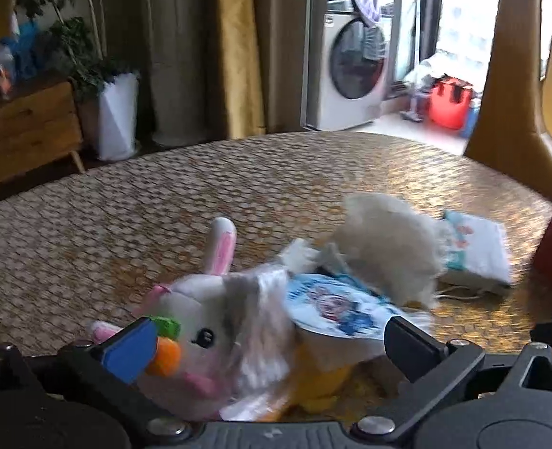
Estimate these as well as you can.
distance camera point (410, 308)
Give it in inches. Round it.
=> Somewhere near 12 inches.
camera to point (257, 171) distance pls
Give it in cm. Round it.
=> Maybe 52 centimeters.
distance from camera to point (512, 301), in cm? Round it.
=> It's roughly 31 centimeters from the lens.
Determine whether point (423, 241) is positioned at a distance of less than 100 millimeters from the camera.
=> no
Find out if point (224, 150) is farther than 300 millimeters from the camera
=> yes
